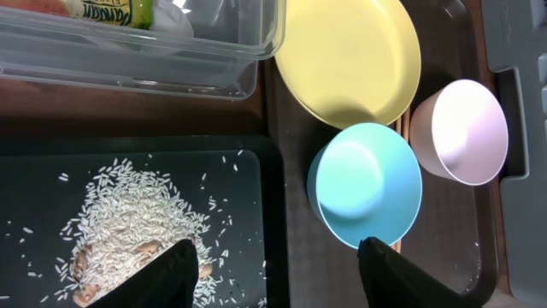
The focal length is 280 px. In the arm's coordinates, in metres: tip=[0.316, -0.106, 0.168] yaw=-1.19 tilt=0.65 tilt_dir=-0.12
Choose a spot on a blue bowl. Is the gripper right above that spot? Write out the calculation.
Blue bowl: at (363, 175)
Where the gripper would land: (210, 208)
Gap right in the image ≈ 0.163 m
Gap up in the image ≈ 0.033 m
Image right, in the arm's axes = (cos(yaw), sin(yaw)) = (cos(-1.19), sin(-1.19)) = (0.372, -0.928)
Image up, in the arm's axes = (-sin(yaw), cos(yaw)) = (0.928, 0.372)
Move = gap right · image right + gap up · image up = 0.163 · (0.372, -0.928) + 0.033 · (0.928, 0.372) = (0.091, -0.139) m
Target = tip + move = (0.316, -0.106) + (0.091, -0.139) = (0.407, -0.245) m
Length of the move = √(0.091² + (-0.139)²) = 0.166 m
Lined up (within 0.02 m)? 0.166 ≥ 0.02, so no
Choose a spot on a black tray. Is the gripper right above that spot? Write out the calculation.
Black tray: at (40, 199)
Where the gripper would land: (210, 208)
Gap right in the image ≈ -0.132 m
Gap up in the image ≈ 0.009 m
Image right, in the arm's axes = (cos(yaw), sin(yaw)) = (cos(-1.19), sin(-1.19)) = (0.372, -0.928)
Image up, in the arm's axes = (-sin(yaw), cos(yaw)) = (0.928, 0.372)
Move = gap right · image right + gap up · image up = -0.132 · (0.372, -0.928) + 0.009 · (0.928, 0.372) = (-0.041, 0.126) m
Target = tip + move = (0.316, -0.106) + (-0.041, 0.126) = (0.275, 0.020) m
Length of the move = √((-0.041)² + 0.126²) = 0.133 m
Lined up (within 0.02 m)? 0.133 ≥ 0.02, so no
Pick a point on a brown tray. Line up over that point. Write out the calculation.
Brown tray: at (449, 242)
Where the gripper would land: (210, 208)
Gap right in the image ≈ 0.295 m
Gap up in the image ≈ -0.049 m
Image right, in the arm's axes = (cos(yaw), sin(yaw)) = (cos(-1.19), sin(-1.19)) = (0.372, -0.928)
Image up, in the arm's axes = (-sin(yaw), cos(yaw)) = (0.928, 0.372)
Move = gap right · image right + gap up · image up = 0.295 · (0.372, -0.928) + (-0.049) · (0.928, 0.372) = (0.064, -0.292) m
Target = tip + move = (0.316, -0.106) + (0.064, -0.292) = (0.380, -0.398) m
Length of the move = √(0.064² + (-0.292)²) = 0.299 m
Already lined up (within 0.02 m)? 0.299 ≥ 0.02, so no
